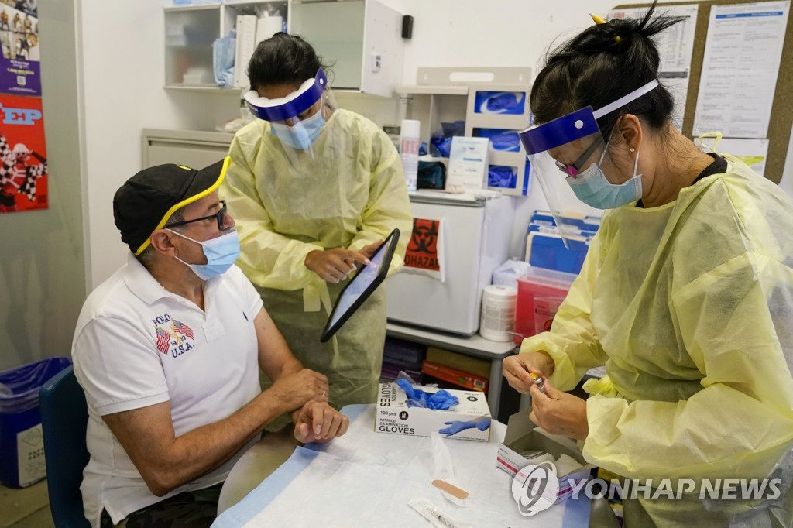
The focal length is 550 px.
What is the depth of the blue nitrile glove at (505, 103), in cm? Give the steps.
Endpoints: (486, 103), (520, 103)
Real size ≈ 15.5 cm
Size in the image = 520 - 486 = 34 px
Distance from the camera = focal length × real size / size in the image = 550 × 15.5 / 34 = 250.7 cm
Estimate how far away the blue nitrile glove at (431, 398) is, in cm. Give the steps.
Endpoints: (396, 384), (458, 401)
Real size ≈ 15.9 cm
Size in the image = √((458 - 396)² + (401 - 384)²) = 64 px
Distance from the camera = focal length × real size / size in the image = 550 × 15.9 / 64 = 136.6 cm
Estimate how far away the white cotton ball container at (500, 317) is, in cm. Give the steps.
Endpoints: (501, 285), (496, 342)
Real size ≈ 24.6 cm
Size in the image = √((501 - 496)² + (342 - 285)²) = 57 px
Distance from the camera = focal length × real size / size in the image = 550 × 24.6 / 57 = 237.4 cm
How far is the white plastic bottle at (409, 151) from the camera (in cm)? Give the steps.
Endpoints: (412, 119), (409, 192)
Real size ≈ 32.1 cm
Size in the image = √((412 - 409)² + (192 - 119)²) = 73 px
Distance from the camera = focal length × real size / size in the image = 550 × 32.1 / 73 = 241.8 cm
